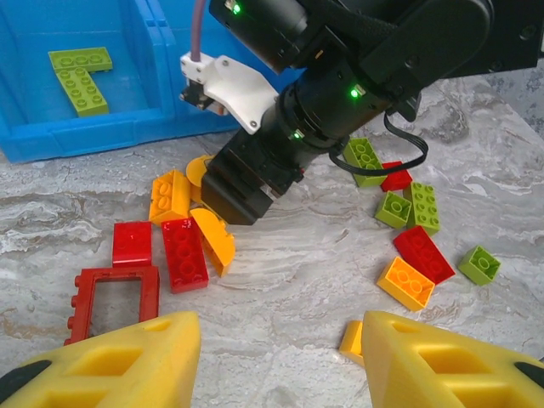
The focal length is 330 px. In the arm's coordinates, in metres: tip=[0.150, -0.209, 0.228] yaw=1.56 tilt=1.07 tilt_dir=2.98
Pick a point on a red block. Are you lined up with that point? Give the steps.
Red block: pixel (188, 271)
Spot straight below the gripper: (210, 395)
Gap right in the picture ≈ -0.032 m
Gap up in the picture ≈ 0.093 m
Picture right, in the arm's axes = (cos(yaw), sin(yaw)) = (cos(1.56), sin(1.56)) = (0.011, 1.000)
Picture up, in the arm's axes = (-sin(yaw), cos(yaw)) = (-1.000, 0.011)
Move = gap right · picture right + gap up · picture up = -0.032 · (0.011, 1.000) + 0.093 · (-1.000, 0.011) = (-0.093, -0.031) m
Goal = tip + move = (0.150, -0.209) + (-0.093, -0.031) = (0.057, -0.240) m
Distance to move = √((-0.093)² + (-0.031)²) = 0.098 m
Lined up (within 0.02 m)? 0.098 ≥ 0.02, so no
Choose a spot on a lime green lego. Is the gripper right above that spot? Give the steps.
Lime green lego: pixel (83, 93)
Spot straight below the gripper: (210, 395)
Gap right in the picture ≈ -0.175 m
Gap up in the picture ≈ 0.282 m
Picture right, in the arm's axes = (cos(yaw), sin(yaw)) = (cos(1.56), sin(1.56)) = (0.011, 1.000)
Picture up, in the arm's axes = (-sin(yaw), cos(yaw)) = (-1.000, 0.011)
Move = gap right · picture right + gap up · picture up = -0.175 · (0.011, 1.000) + 0.282 · (-1.000, 0.011) = (-0.284, -0.172) m
Goal = tip + move = (0.150, -0.209) + (-0.284, -0.172) = (-0.134, -0.381) m
Distance to move = √((-0.284)² + (-0.172)²) = 0.332 m
Lined up (within 0.02 m)? 0.332 ≥ 0.02, so no
